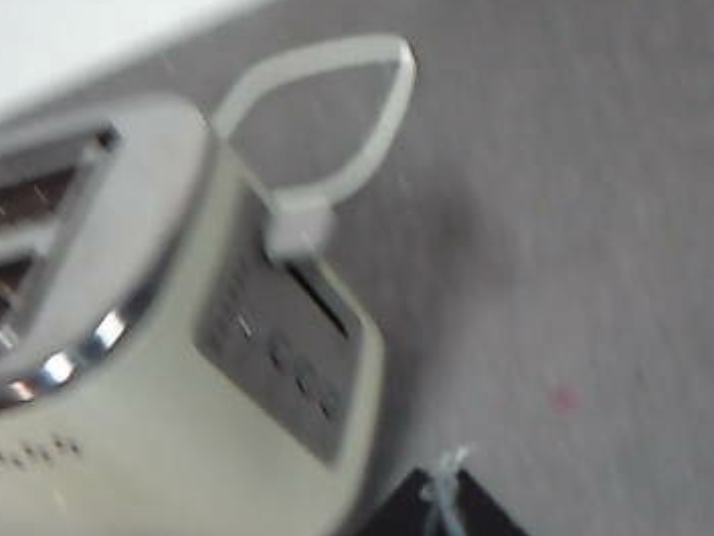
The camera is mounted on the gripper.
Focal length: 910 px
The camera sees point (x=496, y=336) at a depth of 46.6 cm.
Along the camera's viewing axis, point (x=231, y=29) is 81.9 cm out.
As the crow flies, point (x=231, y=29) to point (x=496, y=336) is 46.4 cm.
